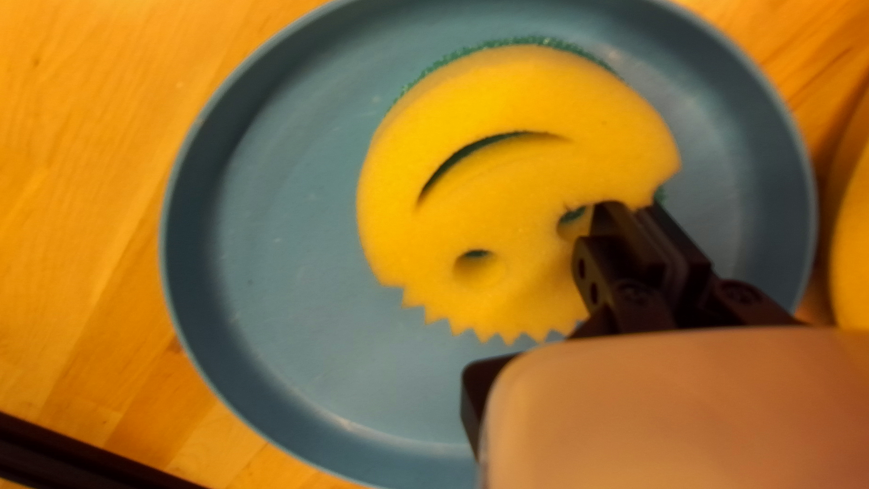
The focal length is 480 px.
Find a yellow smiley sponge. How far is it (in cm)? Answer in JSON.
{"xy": [520, 138], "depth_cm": 14.0}
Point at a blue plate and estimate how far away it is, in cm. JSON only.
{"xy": [324, 362], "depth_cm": 23.4}
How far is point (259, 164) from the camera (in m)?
0.180
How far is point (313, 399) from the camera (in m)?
0.245
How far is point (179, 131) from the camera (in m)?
0.178
